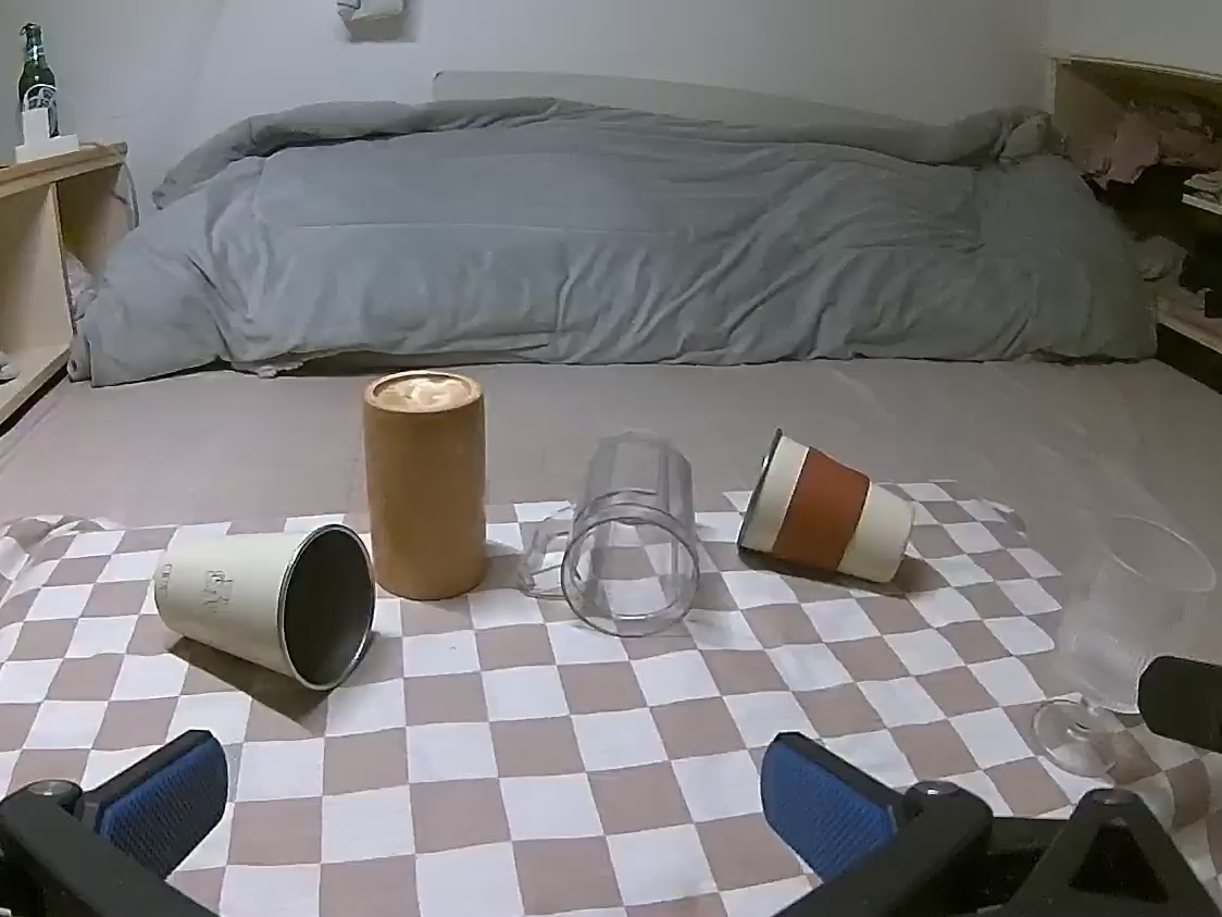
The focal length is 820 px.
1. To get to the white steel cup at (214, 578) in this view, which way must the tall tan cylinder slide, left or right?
left
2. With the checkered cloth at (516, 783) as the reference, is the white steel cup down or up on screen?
up
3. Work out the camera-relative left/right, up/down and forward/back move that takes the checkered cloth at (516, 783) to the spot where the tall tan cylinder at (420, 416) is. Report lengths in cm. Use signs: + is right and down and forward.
(-5.0, -17.7, +7.3)
